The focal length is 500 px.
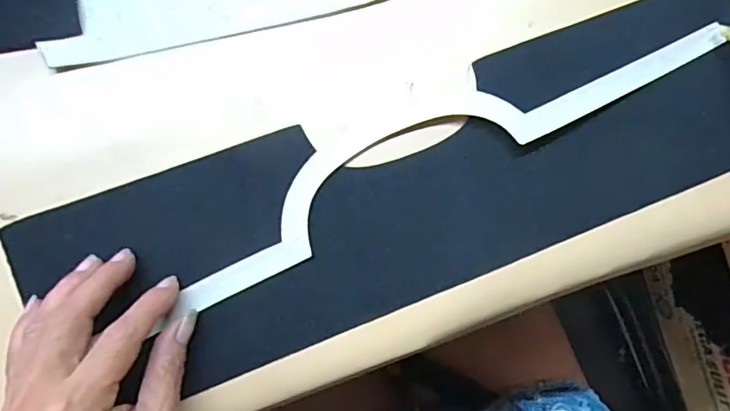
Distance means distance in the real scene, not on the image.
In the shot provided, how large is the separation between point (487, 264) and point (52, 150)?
9.83 inches

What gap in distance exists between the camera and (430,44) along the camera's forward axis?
29.3 centimetres

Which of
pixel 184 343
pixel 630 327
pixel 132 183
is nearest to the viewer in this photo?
pixel 184 343

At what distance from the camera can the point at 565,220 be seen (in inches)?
10.76

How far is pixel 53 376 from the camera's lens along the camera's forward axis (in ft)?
0.743

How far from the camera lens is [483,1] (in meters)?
0.294

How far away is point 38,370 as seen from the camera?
0.749 ft

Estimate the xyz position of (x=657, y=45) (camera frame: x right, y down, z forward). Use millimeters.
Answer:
(180, -99, 296)

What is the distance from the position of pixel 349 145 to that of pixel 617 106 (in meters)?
0.157

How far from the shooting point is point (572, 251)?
0.289m

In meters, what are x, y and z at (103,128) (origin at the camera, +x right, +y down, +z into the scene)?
(-0.146, -0.043, 0.291)

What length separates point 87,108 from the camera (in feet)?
0.956

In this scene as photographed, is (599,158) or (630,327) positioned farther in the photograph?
(630,327)

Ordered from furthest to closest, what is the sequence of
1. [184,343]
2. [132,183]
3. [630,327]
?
1. [630,327]
2. [132,183]
3. [184,343]

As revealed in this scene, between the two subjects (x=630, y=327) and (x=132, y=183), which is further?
(x=630, y=327)

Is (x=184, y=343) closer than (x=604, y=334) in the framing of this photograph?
Yes

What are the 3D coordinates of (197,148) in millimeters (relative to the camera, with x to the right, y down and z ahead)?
(-94, -32, 291)

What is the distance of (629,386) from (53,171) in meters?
0.746

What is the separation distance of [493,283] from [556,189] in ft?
0.222

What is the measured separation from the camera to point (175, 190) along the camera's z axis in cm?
28.9

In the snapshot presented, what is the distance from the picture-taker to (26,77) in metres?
0.286

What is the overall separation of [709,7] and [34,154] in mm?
407

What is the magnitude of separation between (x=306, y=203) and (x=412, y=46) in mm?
112
